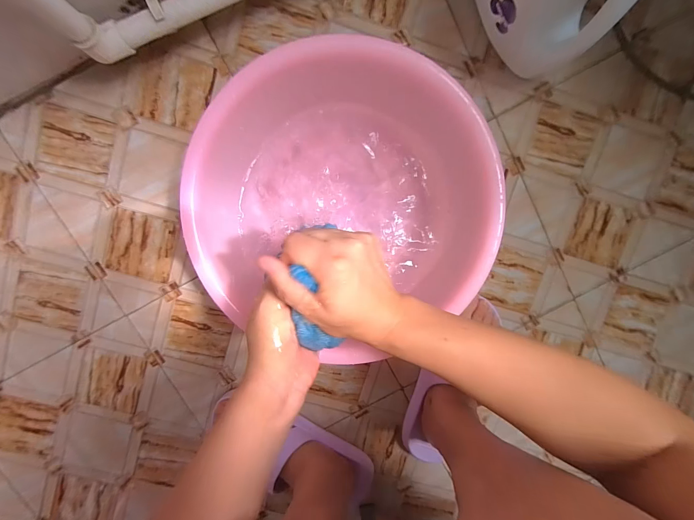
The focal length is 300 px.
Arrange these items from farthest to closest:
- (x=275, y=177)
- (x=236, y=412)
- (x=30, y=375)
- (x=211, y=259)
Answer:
(x=30, y=375), (x=275, y=177), (x=211, y=259), (x=236, y=412)

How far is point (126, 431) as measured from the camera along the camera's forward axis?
46.1 centimetres

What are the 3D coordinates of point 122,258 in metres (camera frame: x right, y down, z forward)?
(-0.313, -0.001, 0.423)

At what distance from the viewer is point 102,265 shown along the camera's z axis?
0.421 metres

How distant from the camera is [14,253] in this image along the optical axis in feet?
1.354

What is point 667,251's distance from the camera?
45.9cm

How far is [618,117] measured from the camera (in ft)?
1.420

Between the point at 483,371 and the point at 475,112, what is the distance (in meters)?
0.255

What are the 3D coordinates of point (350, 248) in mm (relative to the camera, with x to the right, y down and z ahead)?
(3, -8, 222)

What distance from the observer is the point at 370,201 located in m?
0.424

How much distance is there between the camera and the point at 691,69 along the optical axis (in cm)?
41.8

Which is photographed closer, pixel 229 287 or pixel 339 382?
pixel 229 287

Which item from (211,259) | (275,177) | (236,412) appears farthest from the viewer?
(275,177)

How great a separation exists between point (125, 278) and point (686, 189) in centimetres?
82.1

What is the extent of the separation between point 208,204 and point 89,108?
0.235 metres

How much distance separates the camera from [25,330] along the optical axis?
431 millimetres

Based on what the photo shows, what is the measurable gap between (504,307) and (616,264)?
181mm

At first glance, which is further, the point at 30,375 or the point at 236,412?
the point at 30,375

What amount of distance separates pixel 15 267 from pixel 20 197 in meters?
0.096

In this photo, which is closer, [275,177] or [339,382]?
[275,177]

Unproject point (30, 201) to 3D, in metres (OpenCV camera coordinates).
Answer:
(-0.422, -0.078, 0.405)

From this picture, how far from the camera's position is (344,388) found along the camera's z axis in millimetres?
473

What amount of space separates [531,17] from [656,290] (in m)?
0.436
